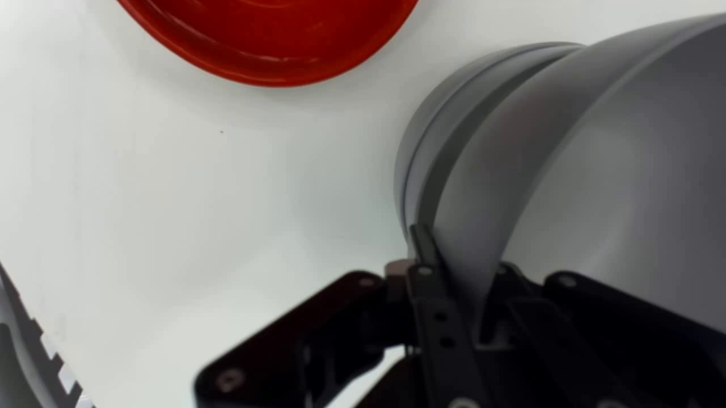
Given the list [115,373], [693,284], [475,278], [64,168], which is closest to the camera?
[475,278]

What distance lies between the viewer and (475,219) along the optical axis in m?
0.129

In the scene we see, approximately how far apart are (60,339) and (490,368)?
0.342 metres

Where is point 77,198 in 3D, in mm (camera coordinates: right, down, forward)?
(-186, -4, 270)

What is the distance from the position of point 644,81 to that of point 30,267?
1.228 feet

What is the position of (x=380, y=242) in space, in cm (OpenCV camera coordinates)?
(1.2, 3.0, 33.2)

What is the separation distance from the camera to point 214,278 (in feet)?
1.030

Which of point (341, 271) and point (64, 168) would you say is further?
point (341, 271)

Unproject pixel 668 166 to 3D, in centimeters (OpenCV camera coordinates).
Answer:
(14.8, -1.9, 20.3)

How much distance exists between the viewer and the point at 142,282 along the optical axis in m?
0.303

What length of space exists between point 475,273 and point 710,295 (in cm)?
15.4

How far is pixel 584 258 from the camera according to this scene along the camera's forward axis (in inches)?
8.89

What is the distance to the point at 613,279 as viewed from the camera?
22.3cm

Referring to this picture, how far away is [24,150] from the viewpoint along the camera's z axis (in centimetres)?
25.2

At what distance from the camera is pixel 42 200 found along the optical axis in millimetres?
266

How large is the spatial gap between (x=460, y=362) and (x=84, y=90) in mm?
265

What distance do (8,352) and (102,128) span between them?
0.574ft

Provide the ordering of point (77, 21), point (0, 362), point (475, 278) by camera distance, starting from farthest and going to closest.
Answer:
point (0, 362)
point (77, 21)
point (475, 278)

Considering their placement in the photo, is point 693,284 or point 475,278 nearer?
point 475,278

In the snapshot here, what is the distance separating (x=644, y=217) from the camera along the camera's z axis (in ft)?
0.704

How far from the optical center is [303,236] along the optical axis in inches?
12.40

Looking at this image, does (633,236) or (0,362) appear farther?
(0,362)

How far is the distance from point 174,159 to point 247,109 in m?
0.059
